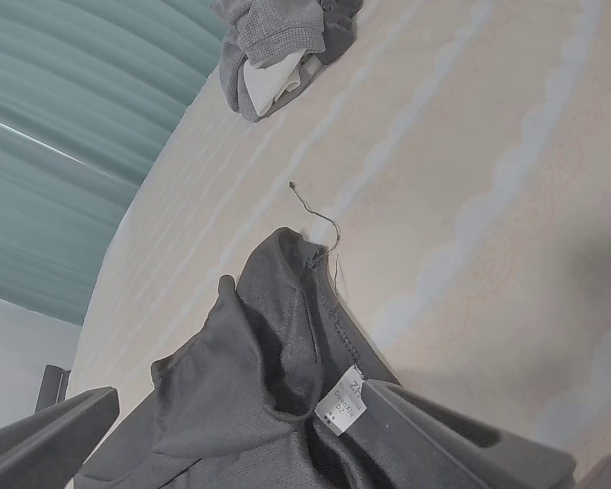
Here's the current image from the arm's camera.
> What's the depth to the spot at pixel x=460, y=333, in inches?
4.1 inches
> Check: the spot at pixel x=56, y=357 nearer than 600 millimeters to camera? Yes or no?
No
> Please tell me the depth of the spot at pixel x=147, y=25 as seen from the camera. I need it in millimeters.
964 millimeters
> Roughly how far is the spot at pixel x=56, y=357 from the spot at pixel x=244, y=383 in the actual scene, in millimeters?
2655 millimeters
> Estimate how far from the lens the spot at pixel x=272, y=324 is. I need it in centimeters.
16.1 centimeters
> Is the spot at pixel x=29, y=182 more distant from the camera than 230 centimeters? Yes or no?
No
